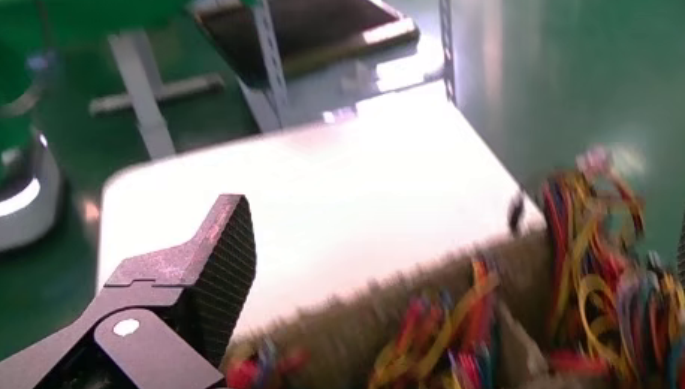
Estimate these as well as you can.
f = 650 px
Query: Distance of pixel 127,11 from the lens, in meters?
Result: 1.214m
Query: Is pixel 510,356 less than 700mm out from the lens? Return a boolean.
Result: true
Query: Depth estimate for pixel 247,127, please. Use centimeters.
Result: 203.7cm
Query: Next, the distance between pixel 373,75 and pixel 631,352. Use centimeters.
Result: 138.2cm
